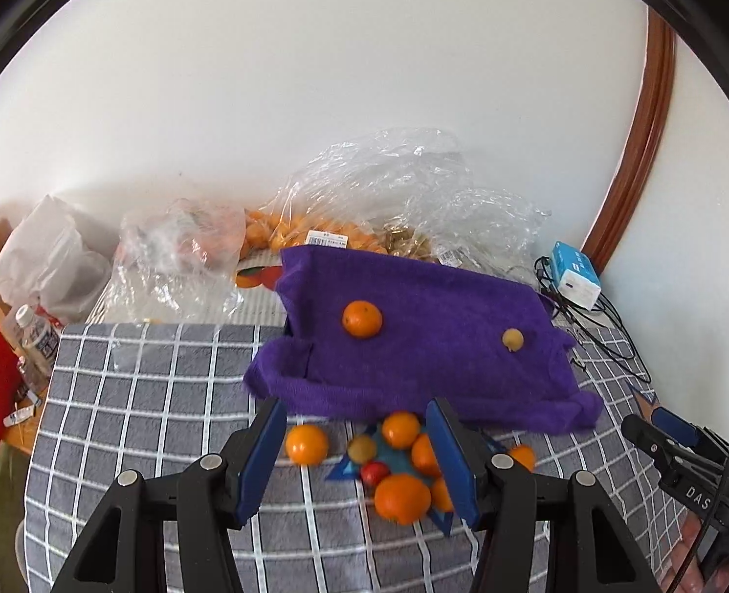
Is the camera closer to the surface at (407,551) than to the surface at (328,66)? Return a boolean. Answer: true
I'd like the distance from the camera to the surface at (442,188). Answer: 44cm
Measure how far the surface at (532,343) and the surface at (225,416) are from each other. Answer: 37cm
